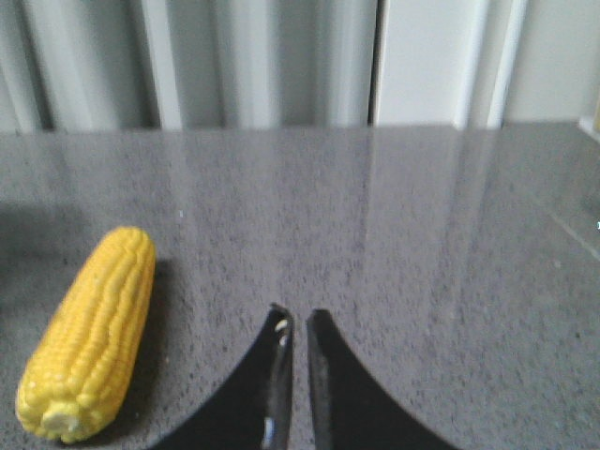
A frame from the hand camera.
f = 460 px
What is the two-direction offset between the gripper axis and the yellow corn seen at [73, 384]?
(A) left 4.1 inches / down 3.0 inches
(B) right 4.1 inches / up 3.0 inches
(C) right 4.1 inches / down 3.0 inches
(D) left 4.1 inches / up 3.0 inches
(A) left 4.1 inches / down 3.0 inches
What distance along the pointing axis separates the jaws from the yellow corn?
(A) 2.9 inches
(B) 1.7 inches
(A) 2.9 inches
